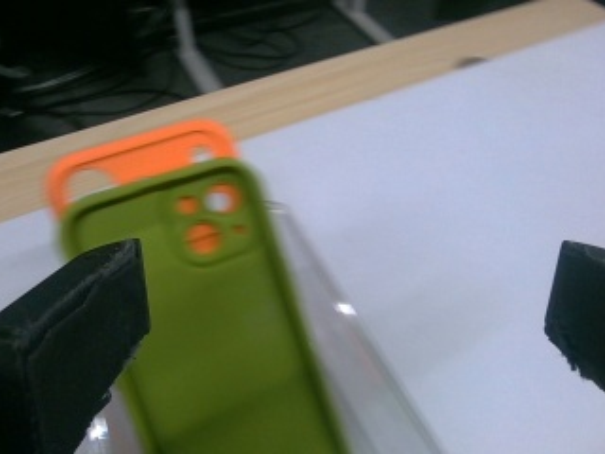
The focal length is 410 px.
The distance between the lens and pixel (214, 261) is 0.170 metres.
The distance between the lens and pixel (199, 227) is 0.168 metres.
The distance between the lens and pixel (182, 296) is 0.167 metres.
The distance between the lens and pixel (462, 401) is 0.211 metres.
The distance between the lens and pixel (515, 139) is 0.332 metres.
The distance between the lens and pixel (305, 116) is 0.378 metres.
